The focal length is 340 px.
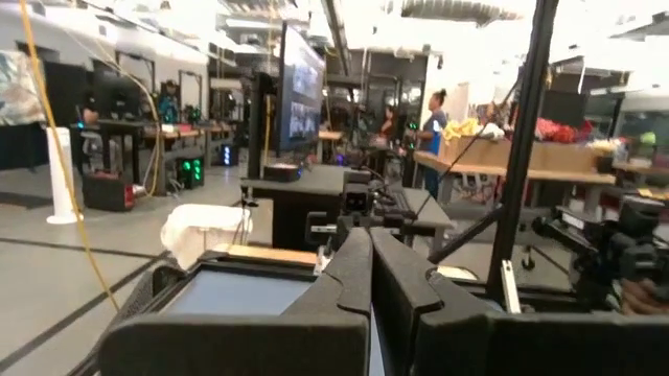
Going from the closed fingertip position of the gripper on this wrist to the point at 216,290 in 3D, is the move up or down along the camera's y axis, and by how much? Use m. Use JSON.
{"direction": "down", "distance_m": 0.204}

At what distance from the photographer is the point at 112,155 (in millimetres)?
4300

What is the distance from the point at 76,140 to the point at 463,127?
4639 millimetres

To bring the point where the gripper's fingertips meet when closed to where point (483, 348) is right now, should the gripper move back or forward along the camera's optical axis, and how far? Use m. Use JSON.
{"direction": "back", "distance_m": 0.070}

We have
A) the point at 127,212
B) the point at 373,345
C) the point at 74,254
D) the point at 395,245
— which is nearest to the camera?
the point at 395,245

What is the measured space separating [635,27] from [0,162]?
8.52 m

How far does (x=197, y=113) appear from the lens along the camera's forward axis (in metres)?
5.36

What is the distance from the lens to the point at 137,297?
76.0cm

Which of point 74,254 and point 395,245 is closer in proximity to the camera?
point 395,245

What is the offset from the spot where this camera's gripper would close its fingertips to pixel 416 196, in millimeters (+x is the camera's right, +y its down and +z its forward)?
(365, 6, 1493)

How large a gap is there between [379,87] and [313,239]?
5.42 m

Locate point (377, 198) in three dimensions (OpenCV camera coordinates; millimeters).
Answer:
(88, 16, 734)

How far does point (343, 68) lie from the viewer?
224.98 inches

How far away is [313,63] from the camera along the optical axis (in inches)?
59.67

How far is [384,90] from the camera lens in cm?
569.8

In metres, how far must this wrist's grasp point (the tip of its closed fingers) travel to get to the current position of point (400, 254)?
0.03

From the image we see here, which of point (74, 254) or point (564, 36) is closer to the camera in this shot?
point (74, 254)

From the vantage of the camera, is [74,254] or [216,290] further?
[74,254]

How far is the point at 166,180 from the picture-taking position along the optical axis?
15.568 ft

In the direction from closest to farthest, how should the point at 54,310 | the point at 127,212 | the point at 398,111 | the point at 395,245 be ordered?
the point at 395,245, the point at 54,310, the point at 127,212, the point at 398,111

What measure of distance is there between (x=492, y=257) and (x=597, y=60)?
17.930ft

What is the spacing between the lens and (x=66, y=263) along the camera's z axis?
2.63 metres

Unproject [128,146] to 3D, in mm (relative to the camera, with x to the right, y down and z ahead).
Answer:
(-2777, -595, 4462)

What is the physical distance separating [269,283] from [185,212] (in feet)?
4.89

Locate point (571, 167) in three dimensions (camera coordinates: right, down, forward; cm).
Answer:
(171.6, -17.5, 246.0)

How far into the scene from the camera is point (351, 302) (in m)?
0.06

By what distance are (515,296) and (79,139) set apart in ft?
17.16
